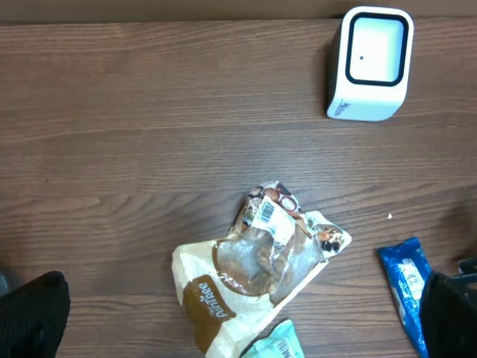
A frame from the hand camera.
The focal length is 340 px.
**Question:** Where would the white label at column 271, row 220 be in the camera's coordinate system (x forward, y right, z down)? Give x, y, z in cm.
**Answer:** (38.7, 3.7, 5.3)

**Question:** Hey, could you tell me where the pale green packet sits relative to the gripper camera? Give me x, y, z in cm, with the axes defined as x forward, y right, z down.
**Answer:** (38.5, 4.4, 19.6)

